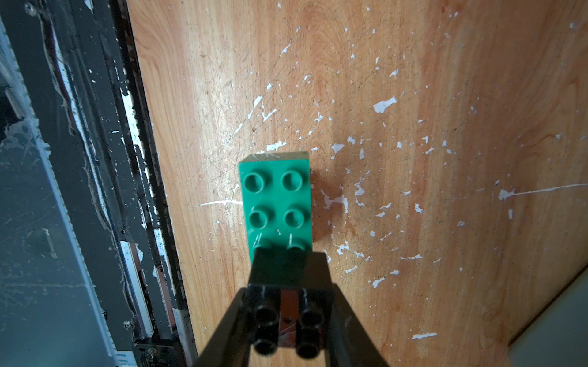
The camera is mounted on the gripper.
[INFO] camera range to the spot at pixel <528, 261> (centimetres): 20.9
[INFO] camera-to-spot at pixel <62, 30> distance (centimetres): 19.9
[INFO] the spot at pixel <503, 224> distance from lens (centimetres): 20.3
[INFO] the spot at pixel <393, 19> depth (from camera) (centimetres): 17.0
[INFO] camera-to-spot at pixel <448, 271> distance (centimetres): 22.1
